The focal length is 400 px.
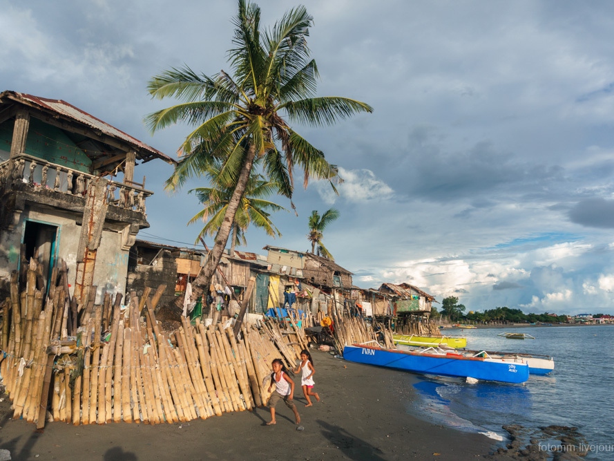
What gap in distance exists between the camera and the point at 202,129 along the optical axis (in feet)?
42.7

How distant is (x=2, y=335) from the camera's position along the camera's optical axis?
26.8 feet

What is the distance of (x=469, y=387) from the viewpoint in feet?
51.3

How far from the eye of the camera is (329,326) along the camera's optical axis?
21958 millimetres

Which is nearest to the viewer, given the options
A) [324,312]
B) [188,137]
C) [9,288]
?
[9,288]

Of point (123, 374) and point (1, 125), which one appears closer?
point (123, 374)

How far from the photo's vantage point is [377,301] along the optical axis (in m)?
36.0

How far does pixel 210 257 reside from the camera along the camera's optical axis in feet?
42.6

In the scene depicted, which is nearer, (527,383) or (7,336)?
(7,336)

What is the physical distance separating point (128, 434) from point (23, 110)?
1009cm

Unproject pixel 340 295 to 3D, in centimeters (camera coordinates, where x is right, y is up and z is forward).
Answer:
(256, -499, 3066)

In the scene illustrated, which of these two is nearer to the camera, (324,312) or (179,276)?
(179,276)

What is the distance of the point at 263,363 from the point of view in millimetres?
9604

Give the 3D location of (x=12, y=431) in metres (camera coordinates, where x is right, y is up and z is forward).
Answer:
(-4.53, -3.10, 6.29)

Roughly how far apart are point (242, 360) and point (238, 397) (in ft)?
2.45

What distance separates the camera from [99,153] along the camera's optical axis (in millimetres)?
15953

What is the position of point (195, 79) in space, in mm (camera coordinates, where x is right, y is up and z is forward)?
(-3814, 5165, 13757)

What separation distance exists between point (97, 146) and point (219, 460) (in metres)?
13.6

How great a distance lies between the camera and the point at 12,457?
5579mm

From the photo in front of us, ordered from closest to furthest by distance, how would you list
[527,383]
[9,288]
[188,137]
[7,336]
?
1. [7,336]
2. [9,288]
3. [188,137]
4. [527,383]

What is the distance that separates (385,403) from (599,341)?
201 feet

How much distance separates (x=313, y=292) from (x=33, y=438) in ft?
70.5

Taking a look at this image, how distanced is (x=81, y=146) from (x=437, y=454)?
15.8 meters
